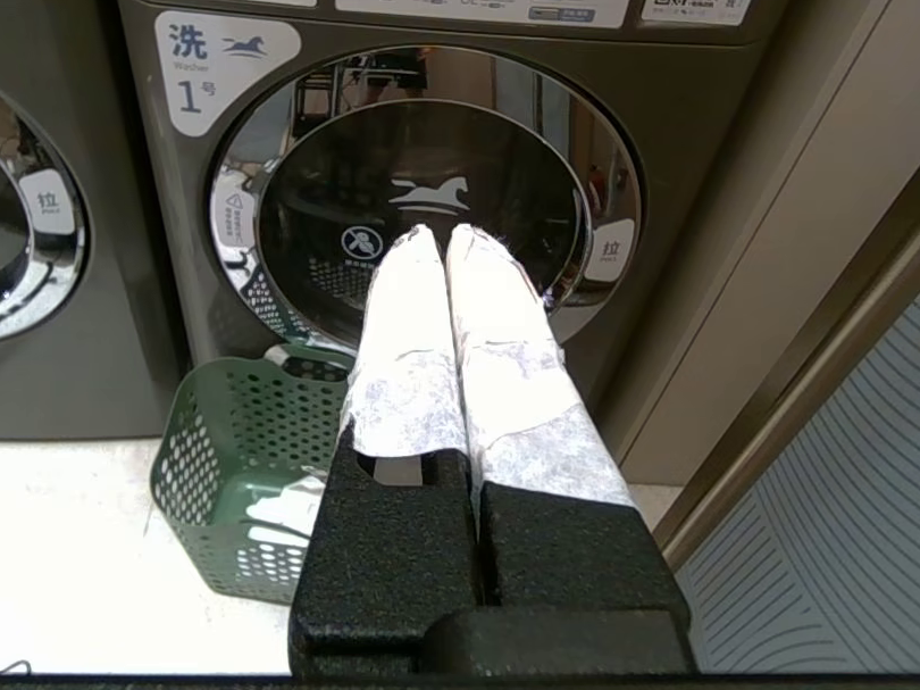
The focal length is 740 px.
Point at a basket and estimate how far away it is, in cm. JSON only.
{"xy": [250, 435], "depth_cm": 122.9}
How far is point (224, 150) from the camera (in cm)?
83.9
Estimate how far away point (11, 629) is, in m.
1.108
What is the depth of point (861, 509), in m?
0.505
